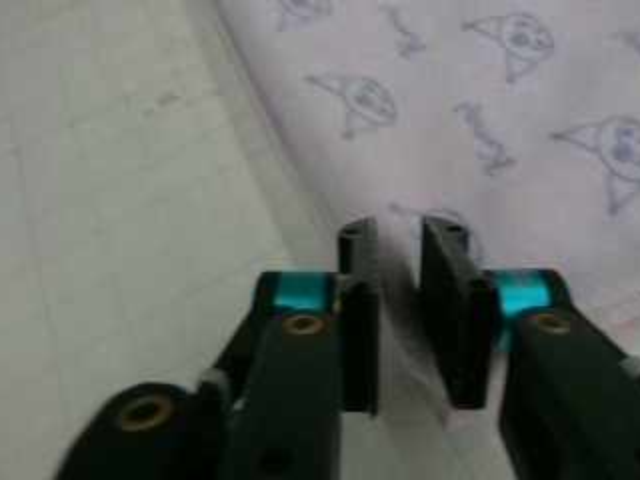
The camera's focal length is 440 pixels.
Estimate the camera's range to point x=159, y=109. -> Point x=159, y=109 sits about 7.0 inches away.
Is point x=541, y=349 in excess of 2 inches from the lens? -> yes
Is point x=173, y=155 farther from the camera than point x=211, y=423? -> yes
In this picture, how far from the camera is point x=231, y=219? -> Point x=231, y=219 sits about 5.9 inches away.
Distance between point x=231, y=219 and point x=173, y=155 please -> Straight line: 1.5 inches.
